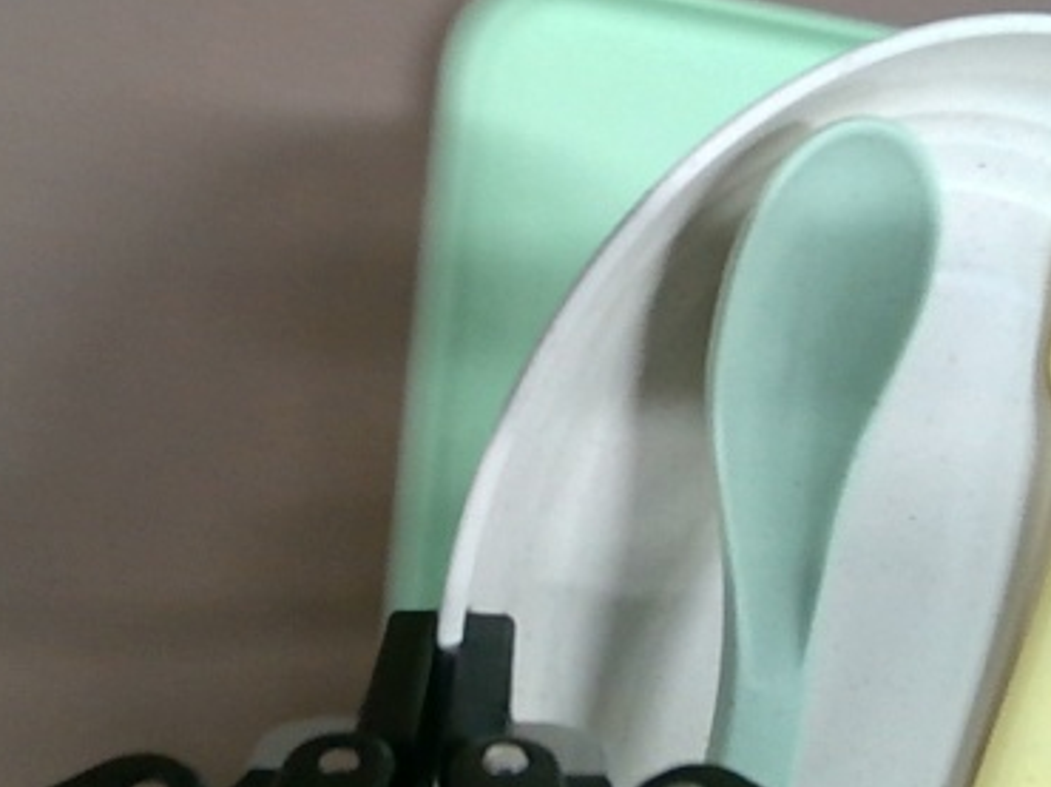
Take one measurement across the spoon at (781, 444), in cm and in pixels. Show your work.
Physical size: about 8.9 cm
Endpoints: (722, 658), (871, 121)
Size in the image = sqrt((871 - 722)^2 + (658 - 121)^2) = 557 px
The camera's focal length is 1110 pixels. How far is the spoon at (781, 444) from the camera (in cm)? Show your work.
Depth = focal length * physical size / size in the image = 1110 * 8.9 / 557 = 17.7 cm
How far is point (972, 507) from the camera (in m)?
0.202
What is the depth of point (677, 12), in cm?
32.2
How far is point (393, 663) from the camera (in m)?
0.146
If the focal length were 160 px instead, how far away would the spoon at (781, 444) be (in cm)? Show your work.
Depth = focal length * physical size / size in the image = 160 * 8.9 / 557 = 2.6 cm
